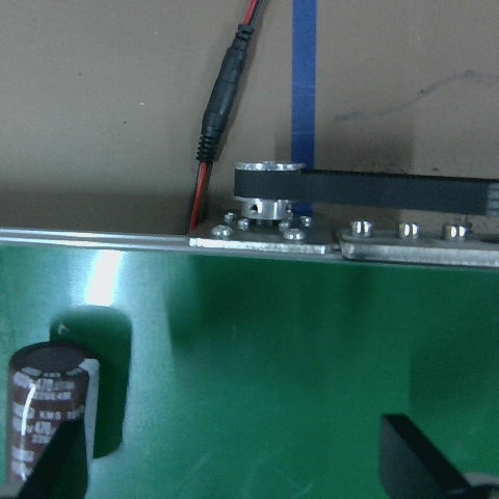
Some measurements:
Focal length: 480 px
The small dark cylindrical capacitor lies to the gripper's left.
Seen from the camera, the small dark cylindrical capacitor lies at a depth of 15.9 cm.
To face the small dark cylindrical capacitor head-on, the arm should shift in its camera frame up.
